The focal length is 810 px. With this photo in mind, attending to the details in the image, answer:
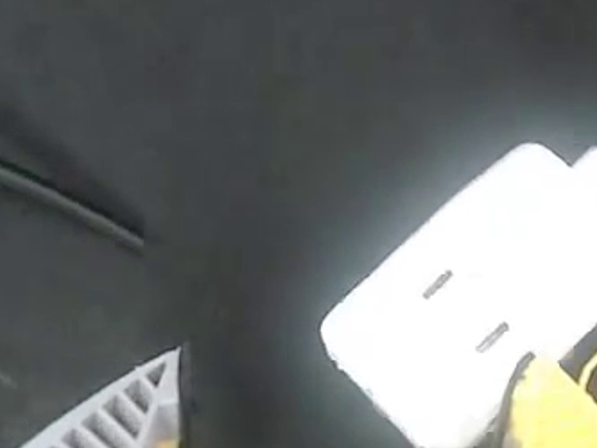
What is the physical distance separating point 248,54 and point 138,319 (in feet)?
0.165

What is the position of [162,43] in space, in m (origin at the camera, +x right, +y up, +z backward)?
(-0.024, 0.031, -0.142)

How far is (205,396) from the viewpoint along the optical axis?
0.142 m

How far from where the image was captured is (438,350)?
130mm

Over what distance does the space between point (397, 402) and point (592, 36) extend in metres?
0.079

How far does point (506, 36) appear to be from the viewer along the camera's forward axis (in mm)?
153

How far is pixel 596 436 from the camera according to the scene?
10.6 cm

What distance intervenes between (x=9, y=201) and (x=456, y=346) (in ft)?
0.256

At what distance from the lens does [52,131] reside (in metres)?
0.139

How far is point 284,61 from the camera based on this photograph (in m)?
0.146

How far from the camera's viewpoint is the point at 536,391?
0.383ft

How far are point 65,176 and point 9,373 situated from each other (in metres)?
0.035

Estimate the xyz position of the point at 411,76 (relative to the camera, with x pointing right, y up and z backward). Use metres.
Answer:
(0.020, 0.027, -0.149)

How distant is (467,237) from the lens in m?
0.136

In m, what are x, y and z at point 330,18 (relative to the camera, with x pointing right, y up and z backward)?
(0.006, 0.036, -0.147)

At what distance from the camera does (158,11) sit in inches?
5.60

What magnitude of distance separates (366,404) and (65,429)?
63 millimetres
